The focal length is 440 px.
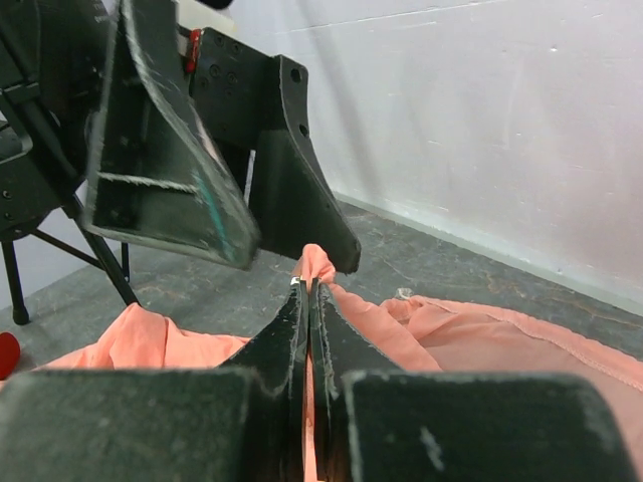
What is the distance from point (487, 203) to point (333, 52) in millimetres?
273

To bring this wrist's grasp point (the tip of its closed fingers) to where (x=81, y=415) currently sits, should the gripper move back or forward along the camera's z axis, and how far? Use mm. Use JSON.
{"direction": "back", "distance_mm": 118}

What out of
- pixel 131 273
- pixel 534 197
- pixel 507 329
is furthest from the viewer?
pixel 131 273

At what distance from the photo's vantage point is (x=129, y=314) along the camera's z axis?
41.1 centimetres

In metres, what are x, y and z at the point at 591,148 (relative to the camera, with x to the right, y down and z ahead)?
(0.215, -0.074, 0.347)

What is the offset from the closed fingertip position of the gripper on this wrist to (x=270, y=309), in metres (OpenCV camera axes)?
(-0.052, 0.058, 0.327)

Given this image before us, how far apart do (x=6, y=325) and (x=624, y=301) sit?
0.74m

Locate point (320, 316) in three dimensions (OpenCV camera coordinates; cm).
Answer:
(0.0, 1.9, 11.0)

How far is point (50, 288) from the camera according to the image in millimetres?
663

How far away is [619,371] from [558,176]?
0.548 feet

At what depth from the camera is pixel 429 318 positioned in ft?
1.22

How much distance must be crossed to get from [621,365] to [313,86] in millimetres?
496

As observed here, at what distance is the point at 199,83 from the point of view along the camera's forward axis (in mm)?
186

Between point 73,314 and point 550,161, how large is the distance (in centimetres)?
59.5

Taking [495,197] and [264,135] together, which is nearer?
[264,135]

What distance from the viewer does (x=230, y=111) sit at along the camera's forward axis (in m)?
0.20

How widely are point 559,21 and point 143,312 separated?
0.43 metres

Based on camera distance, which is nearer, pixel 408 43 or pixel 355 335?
pixel 355 335

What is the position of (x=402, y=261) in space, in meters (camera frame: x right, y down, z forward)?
(0.090, 0.023, 0.486)

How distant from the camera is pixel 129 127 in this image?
170 millimetres

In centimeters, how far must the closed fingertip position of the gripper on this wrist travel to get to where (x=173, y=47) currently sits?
10.9

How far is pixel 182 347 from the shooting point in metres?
0.42

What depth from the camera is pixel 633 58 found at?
295 mm

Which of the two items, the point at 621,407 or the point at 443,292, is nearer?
the point at 621,407

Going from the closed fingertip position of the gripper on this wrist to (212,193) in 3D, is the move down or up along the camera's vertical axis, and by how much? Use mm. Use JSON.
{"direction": "up", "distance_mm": 34}

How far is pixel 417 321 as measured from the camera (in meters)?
0.38

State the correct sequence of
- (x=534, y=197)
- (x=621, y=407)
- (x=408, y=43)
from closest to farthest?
1. (x=621, y=407)
2. (x=534, y=197)
3. (x=408, y=43)
